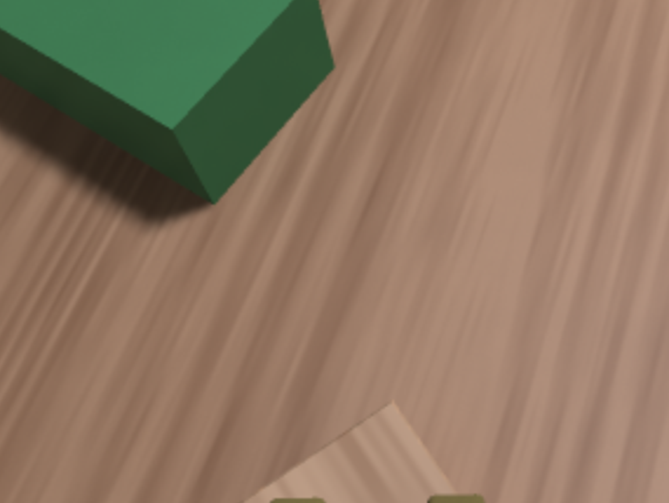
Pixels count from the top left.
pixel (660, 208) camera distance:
8.5 inches.
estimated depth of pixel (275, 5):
8.6 inches.
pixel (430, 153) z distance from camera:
9.2 inches.
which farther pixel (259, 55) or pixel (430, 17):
Pixel (430, 17).
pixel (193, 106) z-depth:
8.2 inches.
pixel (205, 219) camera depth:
9.2 inches.
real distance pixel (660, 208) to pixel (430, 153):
2.4 inches.
